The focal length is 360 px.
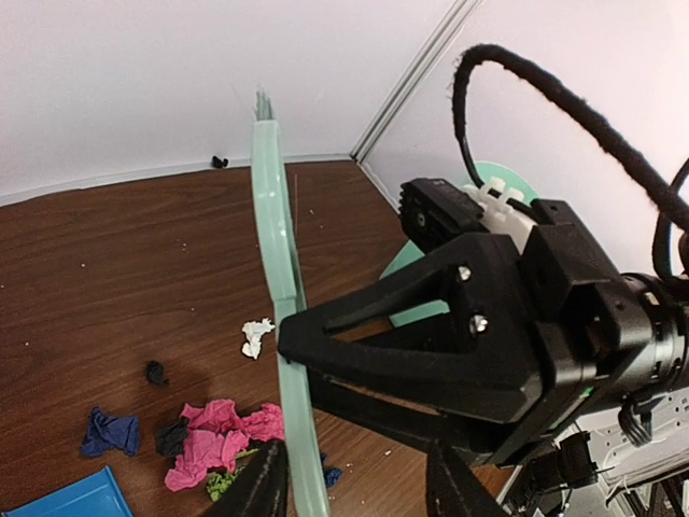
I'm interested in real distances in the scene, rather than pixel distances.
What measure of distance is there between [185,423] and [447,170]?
0.66 metres

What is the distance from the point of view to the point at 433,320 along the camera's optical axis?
0.468ft

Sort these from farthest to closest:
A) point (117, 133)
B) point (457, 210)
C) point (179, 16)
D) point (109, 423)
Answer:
point (117, 133), point (179, 16), point (109, 423), point (457, 210)

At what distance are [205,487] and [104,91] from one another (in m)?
0.49

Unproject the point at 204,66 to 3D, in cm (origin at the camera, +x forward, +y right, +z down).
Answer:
(43.0, -21.3, -28.8)

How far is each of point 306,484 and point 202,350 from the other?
0.34 meters

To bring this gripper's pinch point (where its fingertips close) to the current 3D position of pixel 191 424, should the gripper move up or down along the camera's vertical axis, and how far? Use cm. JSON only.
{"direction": "down", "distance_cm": 10.8}

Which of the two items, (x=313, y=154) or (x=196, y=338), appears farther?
(x=313, y=154)

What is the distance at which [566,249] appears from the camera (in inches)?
3.57

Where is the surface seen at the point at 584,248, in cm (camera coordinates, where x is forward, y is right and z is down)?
(9.2, 6.8, -0.6)

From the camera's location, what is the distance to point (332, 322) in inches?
4.43

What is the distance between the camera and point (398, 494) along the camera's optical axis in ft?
1.29

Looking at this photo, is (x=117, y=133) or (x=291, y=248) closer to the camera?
(x=291, y=248)

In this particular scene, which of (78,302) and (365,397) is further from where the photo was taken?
(78,302)

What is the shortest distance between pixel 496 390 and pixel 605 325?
3.2cm

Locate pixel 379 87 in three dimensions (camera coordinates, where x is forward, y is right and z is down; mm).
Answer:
(710, 55, -388)

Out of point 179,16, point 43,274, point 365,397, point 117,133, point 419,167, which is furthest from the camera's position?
point 419,167

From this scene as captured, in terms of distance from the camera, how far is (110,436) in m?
0.27

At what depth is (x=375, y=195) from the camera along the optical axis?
776mm

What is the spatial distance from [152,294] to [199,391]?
0.436 ft

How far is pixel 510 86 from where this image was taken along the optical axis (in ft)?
1.93

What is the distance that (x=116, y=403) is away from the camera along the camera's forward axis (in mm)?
300

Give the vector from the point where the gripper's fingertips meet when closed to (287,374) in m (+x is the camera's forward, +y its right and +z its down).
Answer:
(0.017, -0.022, -0.020)

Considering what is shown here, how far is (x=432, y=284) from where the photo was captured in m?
0.12

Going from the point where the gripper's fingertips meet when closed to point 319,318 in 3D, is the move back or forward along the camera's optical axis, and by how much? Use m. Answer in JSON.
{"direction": "forward", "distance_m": 0.020}

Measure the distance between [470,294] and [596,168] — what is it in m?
0.59

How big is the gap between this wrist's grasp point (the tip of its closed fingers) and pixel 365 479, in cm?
35.7
